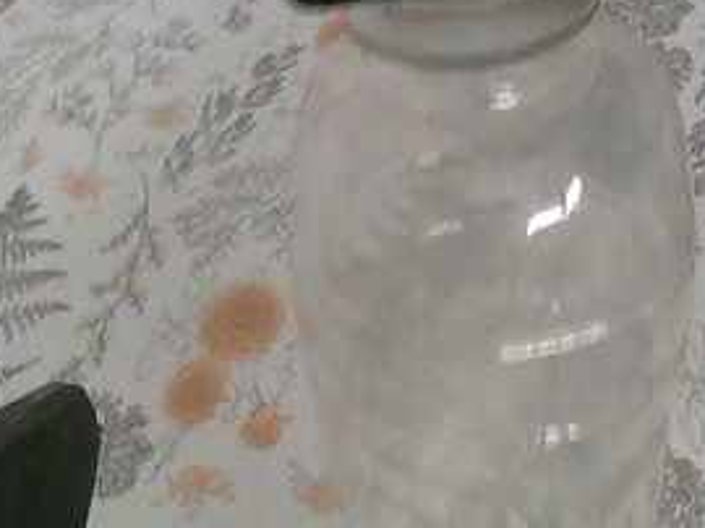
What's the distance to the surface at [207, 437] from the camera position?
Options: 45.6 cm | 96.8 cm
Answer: 45.6 cm
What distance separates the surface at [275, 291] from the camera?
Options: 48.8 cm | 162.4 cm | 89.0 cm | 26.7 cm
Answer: 48.8 cm
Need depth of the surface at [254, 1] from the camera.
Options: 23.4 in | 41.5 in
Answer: 23.4 in
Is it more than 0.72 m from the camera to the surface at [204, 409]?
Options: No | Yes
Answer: No
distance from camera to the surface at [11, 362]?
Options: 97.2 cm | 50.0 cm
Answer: 50.0 cm
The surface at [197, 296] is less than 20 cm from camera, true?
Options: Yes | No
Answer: No
